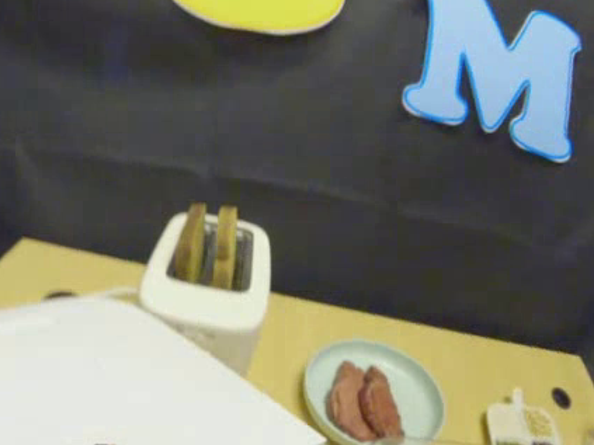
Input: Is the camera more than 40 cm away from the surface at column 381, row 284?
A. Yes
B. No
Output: A
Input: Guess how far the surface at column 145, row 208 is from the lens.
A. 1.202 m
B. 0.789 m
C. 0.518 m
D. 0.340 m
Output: B
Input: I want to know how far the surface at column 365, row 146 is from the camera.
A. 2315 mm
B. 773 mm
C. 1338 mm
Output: B
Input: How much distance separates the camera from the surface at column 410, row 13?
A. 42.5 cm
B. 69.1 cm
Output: B
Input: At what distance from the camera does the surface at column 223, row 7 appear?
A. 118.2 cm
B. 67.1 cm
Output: B
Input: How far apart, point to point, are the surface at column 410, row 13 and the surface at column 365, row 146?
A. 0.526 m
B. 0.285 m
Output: B
